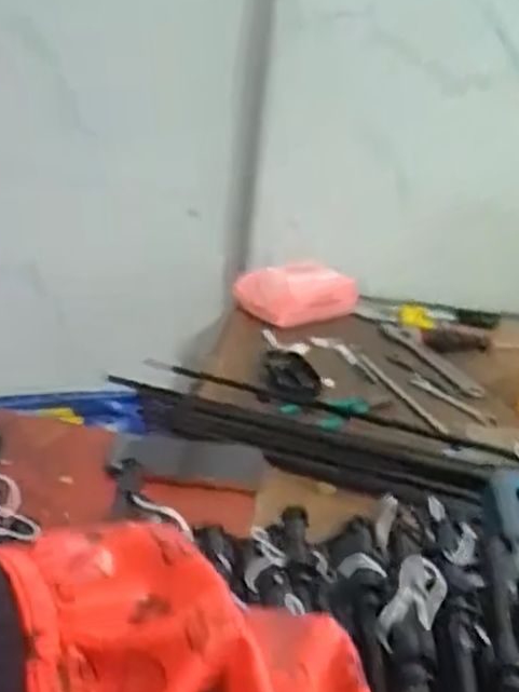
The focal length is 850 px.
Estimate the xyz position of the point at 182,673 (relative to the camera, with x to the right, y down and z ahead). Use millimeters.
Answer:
(-18, 77, 194)

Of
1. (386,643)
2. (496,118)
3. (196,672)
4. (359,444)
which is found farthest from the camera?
(496,118)

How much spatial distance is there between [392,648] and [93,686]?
316 mm

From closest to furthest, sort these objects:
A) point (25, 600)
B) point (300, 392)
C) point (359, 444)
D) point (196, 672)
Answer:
point (196, 672)
point (25, 600)
point (359, 444)
point (300, 392)

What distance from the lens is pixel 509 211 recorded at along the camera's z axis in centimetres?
164.7

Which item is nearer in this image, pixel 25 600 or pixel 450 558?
pixel 25 600

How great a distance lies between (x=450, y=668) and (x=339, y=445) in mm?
495

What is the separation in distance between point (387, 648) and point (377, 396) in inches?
25.12

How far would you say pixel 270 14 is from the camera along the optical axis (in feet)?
5.059

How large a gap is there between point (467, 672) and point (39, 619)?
0.322 metres

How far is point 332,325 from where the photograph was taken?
1.349 meters

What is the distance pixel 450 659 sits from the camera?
467 millimetres

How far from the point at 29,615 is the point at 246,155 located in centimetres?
171.1

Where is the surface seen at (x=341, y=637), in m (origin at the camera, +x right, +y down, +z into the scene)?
(0.025, 0.090, 0.255)

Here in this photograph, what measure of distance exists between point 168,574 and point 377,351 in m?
1.139

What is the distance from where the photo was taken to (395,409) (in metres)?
1.104

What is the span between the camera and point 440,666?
0.466 metres

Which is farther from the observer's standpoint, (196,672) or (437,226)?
(437,226)

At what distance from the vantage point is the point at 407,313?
4.643 feet

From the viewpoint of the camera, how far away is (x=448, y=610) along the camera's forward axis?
50.9cm

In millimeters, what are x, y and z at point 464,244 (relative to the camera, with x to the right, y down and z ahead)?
(420, -206, 1735)

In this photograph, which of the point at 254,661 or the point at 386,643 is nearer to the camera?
the point at 254,661

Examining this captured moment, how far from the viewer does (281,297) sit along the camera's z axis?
1.334 metres
